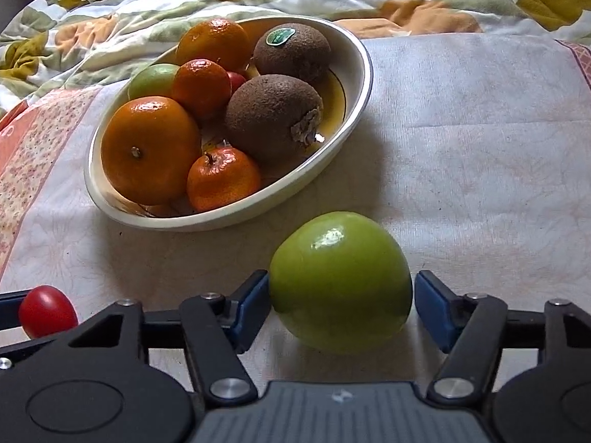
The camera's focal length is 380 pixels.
**Is it wrong to say the small red fruit seen at x=44, y=312 isn't to the left of the green apple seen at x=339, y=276?**
yes

**Trading the positions of the small red fruit seen at x=44, y=312 and the green apple, which of them, the small red fruit seen at x=44, y=312 or the green apple, moves to the left?**
the green apple

